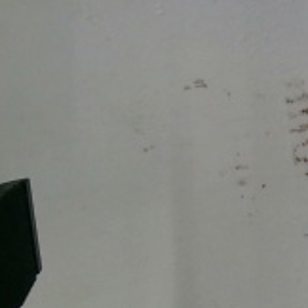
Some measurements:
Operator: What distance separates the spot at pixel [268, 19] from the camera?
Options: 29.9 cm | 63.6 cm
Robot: 29.9 cm
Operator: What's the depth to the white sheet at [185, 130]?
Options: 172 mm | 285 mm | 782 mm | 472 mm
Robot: 285 mm
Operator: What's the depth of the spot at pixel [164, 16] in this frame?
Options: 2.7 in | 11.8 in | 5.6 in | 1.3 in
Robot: 11.8 in
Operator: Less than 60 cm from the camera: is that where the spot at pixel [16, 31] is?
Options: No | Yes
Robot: Yes
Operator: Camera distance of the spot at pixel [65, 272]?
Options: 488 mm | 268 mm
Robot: 268 mm
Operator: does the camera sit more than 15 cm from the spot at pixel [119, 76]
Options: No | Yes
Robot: Yes
